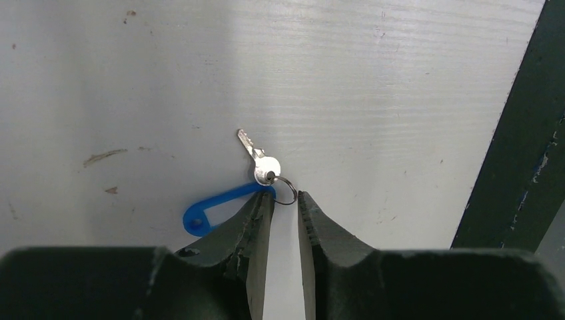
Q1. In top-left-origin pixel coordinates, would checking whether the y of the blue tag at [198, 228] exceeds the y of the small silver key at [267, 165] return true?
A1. Yes.

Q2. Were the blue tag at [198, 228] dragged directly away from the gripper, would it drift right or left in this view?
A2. Left.

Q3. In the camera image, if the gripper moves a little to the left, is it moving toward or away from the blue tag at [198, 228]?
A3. Toward.

